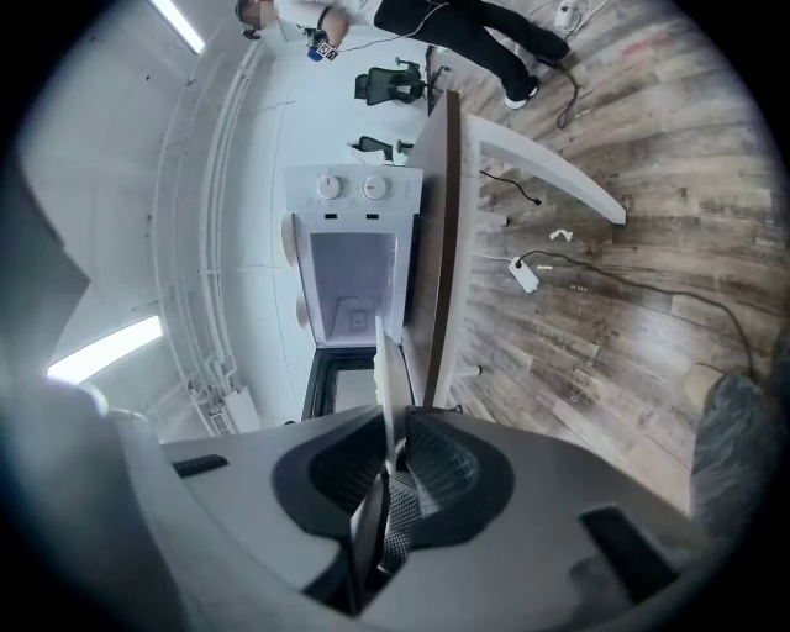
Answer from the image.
**Question:** Hey, how wide's the microwave? (in centimeters)
**Answer:** 25.4 cm

**Question:** please estimate depth for the microwave
(in centimeters)
**Answer:** 32.2 cm

